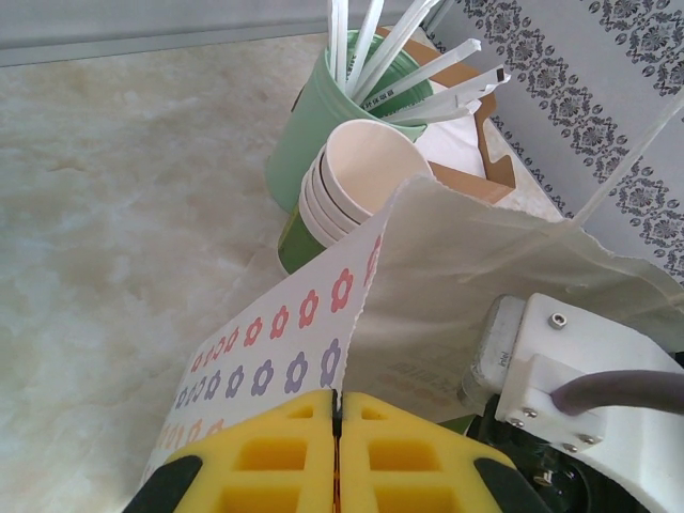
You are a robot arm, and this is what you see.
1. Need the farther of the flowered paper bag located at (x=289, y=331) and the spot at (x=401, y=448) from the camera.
The flowered paper bag located at (x=289, y=331)
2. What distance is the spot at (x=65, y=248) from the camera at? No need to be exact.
~33cm
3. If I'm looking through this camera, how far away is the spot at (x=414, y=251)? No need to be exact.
~17cm
